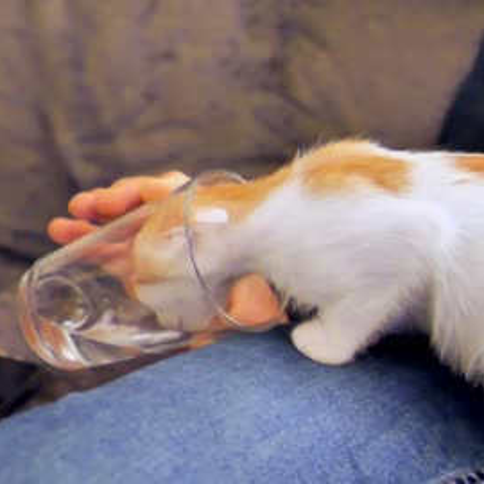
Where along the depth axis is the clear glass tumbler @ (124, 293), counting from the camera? Its depth is about 688 millimetres.
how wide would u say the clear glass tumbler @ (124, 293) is 68 millimetres wide.
